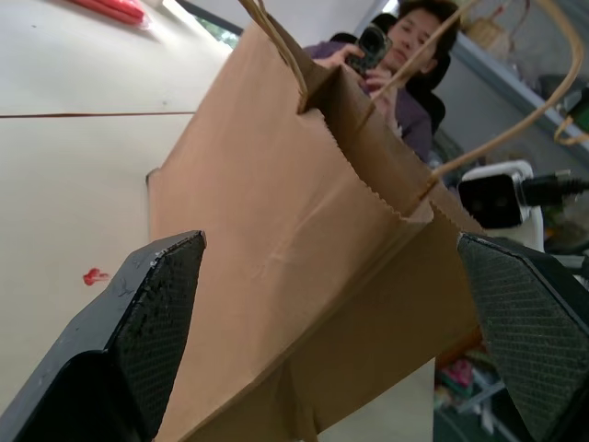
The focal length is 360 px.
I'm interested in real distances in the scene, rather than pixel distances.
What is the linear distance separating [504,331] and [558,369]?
1.6cm

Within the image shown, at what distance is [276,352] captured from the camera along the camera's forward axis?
0.117 meters

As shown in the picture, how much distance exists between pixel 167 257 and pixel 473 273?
3.00 inches

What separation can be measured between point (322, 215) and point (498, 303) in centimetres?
5.0

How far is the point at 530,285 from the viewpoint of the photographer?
7.0 cm

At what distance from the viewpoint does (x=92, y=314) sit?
2.40 inches

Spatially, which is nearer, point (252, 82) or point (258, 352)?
point (258, 352)

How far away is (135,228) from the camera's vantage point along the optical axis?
24.2 centimetres

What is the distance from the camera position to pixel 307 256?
11.1cm

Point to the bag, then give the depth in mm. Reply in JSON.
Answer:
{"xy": [304, 239], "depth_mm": 112}

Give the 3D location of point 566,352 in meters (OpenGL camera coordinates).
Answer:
(0.047, -0.022, -0.061)

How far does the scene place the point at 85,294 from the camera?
187mm

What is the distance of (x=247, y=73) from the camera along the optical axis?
0.582 feet

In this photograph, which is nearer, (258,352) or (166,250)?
(166,250)

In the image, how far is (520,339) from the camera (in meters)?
0.074

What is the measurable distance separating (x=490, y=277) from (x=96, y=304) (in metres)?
0.085

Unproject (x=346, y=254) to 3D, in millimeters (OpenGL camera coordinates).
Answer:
(15, -9, -102)
